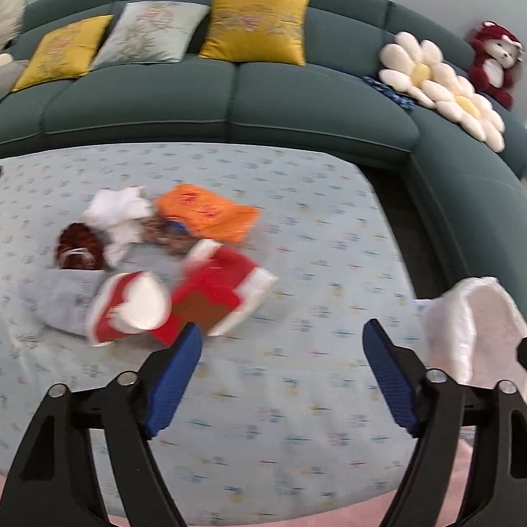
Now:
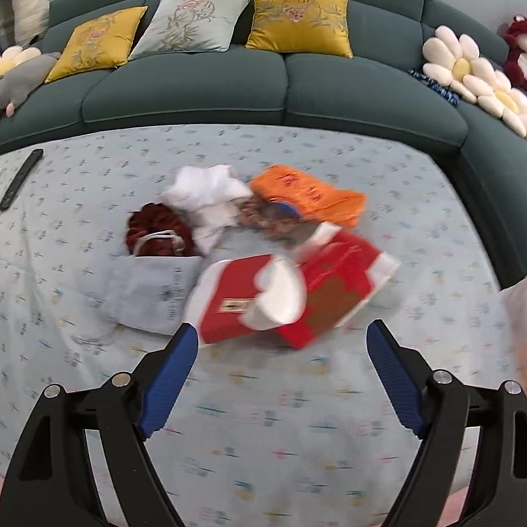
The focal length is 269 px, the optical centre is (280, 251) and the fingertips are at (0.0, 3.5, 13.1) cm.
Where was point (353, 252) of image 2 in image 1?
[212, 268]
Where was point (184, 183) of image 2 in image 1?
[97, 206]
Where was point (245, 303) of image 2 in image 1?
[116, 311]
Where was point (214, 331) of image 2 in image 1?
[101, 332]
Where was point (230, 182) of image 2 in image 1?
[134, 204]
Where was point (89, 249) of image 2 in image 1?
[30, 261]
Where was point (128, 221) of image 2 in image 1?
[59, 237]
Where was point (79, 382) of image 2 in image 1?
[20, 372]
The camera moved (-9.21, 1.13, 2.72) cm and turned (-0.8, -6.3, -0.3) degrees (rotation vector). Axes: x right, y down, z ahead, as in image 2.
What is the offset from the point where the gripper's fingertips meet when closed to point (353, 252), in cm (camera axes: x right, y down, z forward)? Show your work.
Match in image 1: (212, 268)
Lens distortion: small
Corrected for the turn = (212, 268) rotated by (0.8, 6.3, 0.3) degrees = (243, 264)
Parallax in x = 243 - 353 = -110 px
Pixels from centre = 243 - 280 = -37 px
Depth = (focal length * move right - pixels from centre * move ahead) / parallax = (269 * (-9.21) - (-37) * 2.72) / (-110) = (-2477.49 - (-100.64)) / (-110) = -2376.85 / (-110) = 21.6 cm
Right of the camera = (x - centre x) * depth / focal length = (353 - 280) * 21.6 / 269 = 5.9 cm
Down from the camera = (y - centre y) * depth / focal length = (252 - 251) * 21.6 / 269 = 0.1 cm
From the fingertips = (right, down, depth) - fingertips = (5.9, 0.1, 21.6) - (0.0, 3.5, 13.1) = (5.9, -3.4, 8.5) cm
Between the fingers? no
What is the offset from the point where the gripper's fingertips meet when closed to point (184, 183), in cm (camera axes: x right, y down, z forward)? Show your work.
Match in image 1: (97, 206)
Lens distortion: too large to triangulate
Depth by eye ~ 27.1 cm
Right of the camera ~ -10.3 cm
Down from the camera ~ -7.3 cm
From the fingertips = (right, down, depth) - fingertips = (-10.3, -7.3, 27.1) - (0.0, 3.5, 13.1) = (-10.3, -10.8, 14.0) cm
Between the fingers? no
